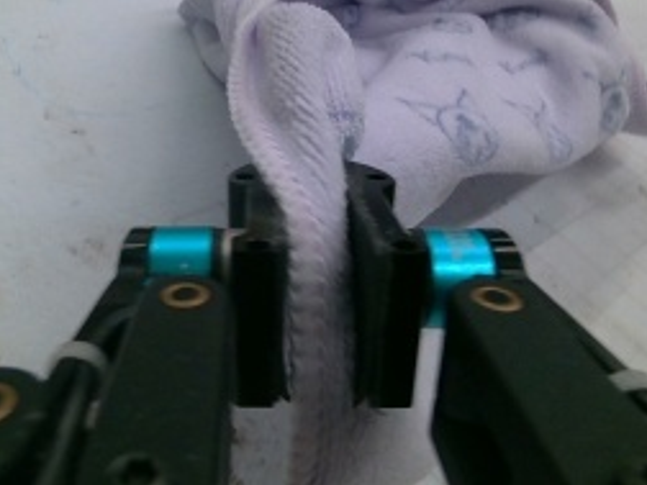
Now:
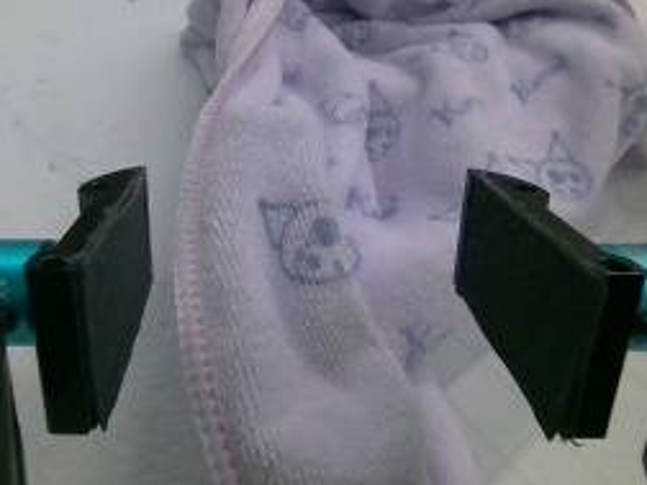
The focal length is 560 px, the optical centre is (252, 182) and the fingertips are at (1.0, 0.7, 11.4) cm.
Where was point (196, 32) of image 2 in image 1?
[190, 6]
